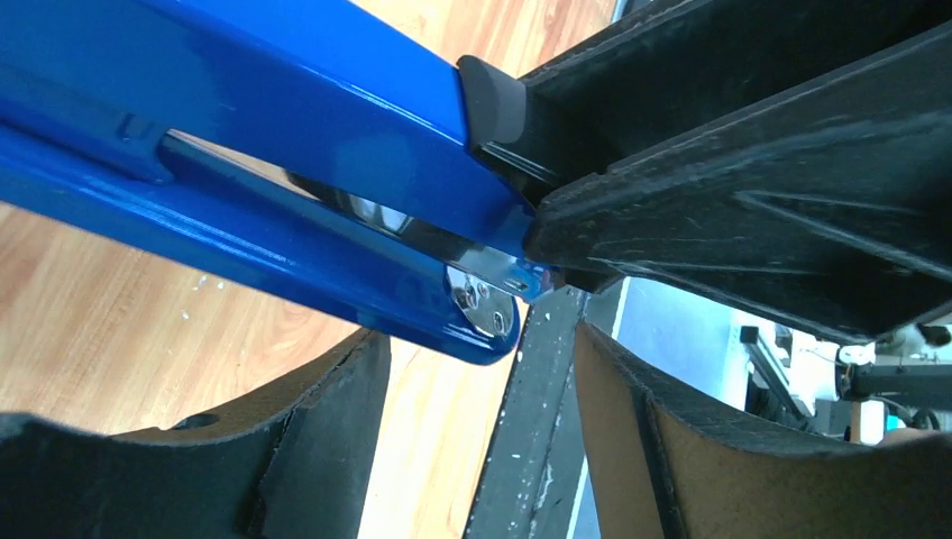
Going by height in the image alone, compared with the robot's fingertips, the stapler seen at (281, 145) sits higher.
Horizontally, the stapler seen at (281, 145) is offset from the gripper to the left.
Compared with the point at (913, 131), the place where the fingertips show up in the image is lower.
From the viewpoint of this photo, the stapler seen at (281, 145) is 73 millimeters away.
